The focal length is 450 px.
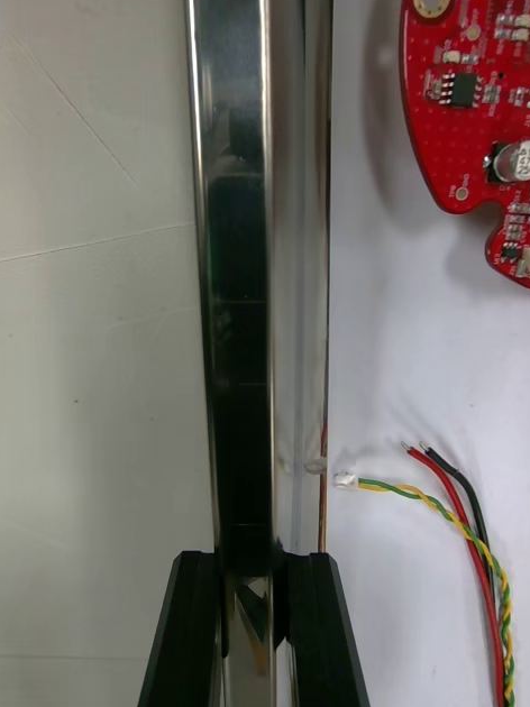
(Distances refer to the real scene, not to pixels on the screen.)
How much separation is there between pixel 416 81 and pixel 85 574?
5.71 inches

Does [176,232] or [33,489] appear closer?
[176,232]

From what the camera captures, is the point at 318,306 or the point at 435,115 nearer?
the point at 435,115

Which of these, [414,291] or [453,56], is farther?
[414,291]

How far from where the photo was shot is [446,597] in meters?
0.121

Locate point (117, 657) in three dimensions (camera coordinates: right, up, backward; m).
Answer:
(-0.046, -0.096, -0.138)

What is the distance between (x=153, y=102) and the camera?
0.282ft

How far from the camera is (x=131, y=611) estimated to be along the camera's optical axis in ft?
0.429

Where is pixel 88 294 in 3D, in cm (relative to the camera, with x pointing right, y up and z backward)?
(-4.0, 1.3, -10.0)

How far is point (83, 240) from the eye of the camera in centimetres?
9.6

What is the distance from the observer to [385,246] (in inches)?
3.66

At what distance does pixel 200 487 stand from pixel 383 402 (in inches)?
2.02

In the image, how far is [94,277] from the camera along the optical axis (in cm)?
9.9

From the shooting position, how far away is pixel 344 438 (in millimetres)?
107

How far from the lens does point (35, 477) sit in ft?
0.385

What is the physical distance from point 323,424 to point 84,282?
65 mm

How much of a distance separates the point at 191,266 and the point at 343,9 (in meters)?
0.056

